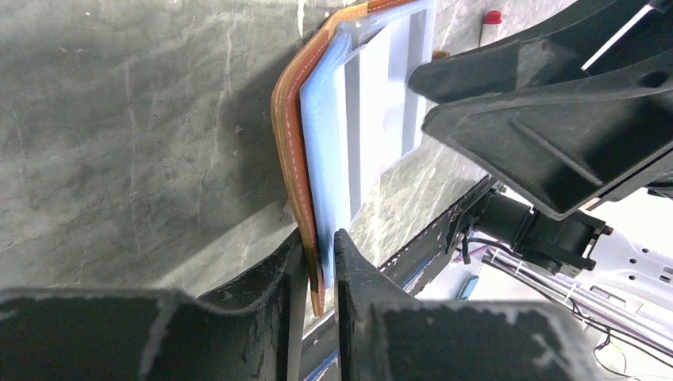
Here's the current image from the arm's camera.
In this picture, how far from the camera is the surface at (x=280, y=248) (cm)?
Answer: 11.4 centimetres.
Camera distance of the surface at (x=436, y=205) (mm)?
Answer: 366 millimetres.
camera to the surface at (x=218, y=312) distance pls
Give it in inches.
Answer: 1.6 inches.
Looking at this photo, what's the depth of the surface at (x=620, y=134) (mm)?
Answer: 144 millimetres.
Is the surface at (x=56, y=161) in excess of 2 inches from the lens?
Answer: Yep.
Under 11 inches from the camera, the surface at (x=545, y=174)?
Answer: Yep.
